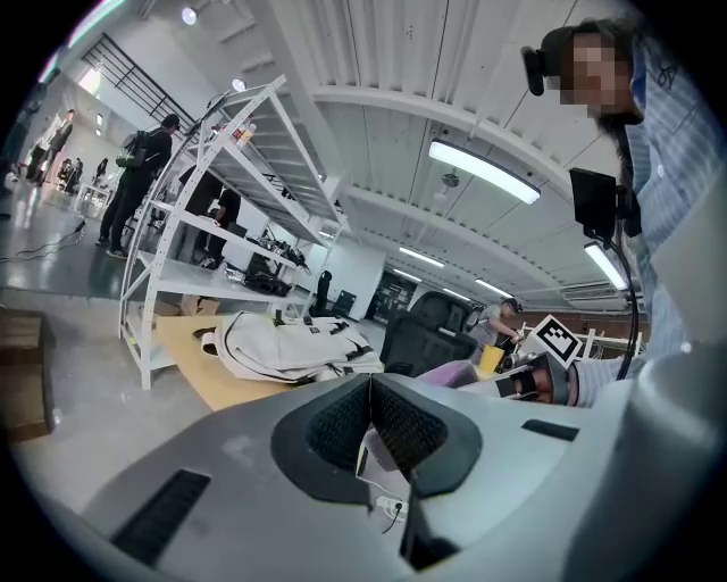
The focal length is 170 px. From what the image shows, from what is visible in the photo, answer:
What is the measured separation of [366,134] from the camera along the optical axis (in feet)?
5.855

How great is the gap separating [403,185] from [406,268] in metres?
2.799

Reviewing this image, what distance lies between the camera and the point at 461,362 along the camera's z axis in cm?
20.7

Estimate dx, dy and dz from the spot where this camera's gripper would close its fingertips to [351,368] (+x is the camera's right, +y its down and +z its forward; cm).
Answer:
(-4.8, 14.3, 30.6)

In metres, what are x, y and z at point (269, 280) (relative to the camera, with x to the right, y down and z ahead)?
(-1.027, -0.123, 1.669)

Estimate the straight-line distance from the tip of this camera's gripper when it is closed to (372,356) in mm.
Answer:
413

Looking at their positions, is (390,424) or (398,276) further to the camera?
(398,276)

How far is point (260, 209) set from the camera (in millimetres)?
1676

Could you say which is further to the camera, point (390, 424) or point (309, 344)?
point (309, 344)

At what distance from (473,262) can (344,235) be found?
3907mm

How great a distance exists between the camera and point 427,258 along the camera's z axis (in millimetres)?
4203

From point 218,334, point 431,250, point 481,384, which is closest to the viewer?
point 481,384

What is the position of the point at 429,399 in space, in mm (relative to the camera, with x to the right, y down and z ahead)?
(28, 48, 67)

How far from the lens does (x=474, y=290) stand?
4.747 m

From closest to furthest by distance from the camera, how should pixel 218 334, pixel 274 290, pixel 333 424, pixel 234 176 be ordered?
pixel 333 424, pixel 218 334, pixel 234 176, pixel 274 290

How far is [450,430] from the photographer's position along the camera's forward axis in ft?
0.153

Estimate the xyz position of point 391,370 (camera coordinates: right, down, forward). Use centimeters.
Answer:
(12.9, 42.2, 87.6)

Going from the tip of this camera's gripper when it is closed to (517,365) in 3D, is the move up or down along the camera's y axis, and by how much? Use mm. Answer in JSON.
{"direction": "down", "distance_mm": 48}

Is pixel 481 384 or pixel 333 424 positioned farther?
pixel 481 384

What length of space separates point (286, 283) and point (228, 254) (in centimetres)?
294.8

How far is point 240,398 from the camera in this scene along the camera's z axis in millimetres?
250

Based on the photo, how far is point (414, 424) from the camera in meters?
0.063

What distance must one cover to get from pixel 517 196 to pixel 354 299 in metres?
4.601

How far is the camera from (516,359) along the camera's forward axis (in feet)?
0.637

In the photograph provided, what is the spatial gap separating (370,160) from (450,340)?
8.923 ft

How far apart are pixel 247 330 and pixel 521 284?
17.992 feet

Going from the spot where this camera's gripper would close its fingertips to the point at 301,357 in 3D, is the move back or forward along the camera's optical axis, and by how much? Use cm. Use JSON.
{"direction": "forward", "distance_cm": 26.6}
